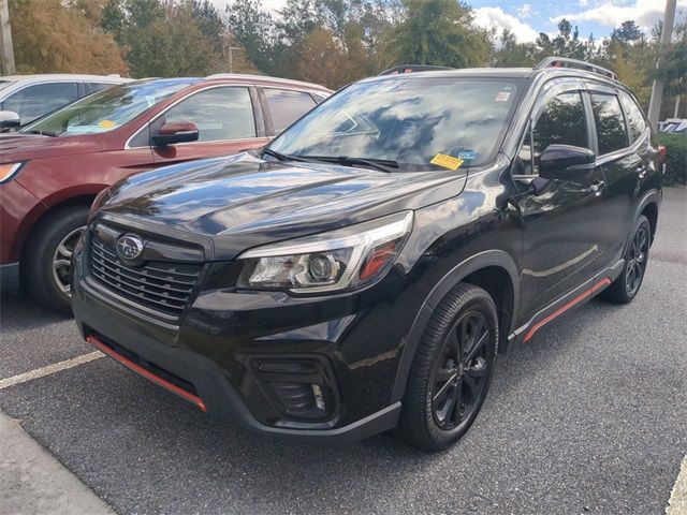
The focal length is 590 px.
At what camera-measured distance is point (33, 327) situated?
12.8ft

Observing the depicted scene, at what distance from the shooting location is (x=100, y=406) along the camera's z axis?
2.95m

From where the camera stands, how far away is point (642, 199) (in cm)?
448

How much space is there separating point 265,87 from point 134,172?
1683 mm

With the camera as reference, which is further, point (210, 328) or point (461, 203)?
point (461, 203)

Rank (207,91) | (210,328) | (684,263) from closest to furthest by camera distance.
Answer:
(210,328)
(207,91)
(684,263)

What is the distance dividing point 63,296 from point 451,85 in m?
2.87

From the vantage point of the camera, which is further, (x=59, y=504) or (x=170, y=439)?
(x=170, y=439)

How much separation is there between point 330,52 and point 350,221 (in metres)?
52.6

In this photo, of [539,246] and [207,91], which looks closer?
[539,246]

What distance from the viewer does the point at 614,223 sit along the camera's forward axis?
400cm

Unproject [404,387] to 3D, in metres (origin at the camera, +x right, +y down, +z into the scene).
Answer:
(0.24, 0.52, 2.34)

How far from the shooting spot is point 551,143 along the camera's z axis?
3.28 m

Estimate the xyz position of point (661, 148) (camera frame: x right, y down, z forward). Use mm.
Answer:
(2792, -956, 5168)

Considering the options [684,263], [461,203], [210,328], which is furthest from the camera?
[684,263]

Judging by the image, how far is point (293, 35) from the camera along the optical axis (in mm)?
70000

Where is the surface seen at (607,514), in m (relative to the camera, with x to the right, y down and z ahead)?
(1.04, 1.01, 2.32)

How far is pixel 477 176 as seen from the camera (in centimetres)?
273

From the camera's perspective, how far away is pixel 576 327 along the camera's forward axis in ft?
14.3

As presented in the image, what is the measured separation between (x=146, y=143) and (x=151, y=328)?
2503mm

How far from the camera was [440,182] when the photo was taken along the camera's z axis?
2.58 m

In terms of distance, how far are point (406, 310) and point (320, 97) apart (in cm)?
412

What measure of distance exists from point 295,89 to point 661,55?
14055mm
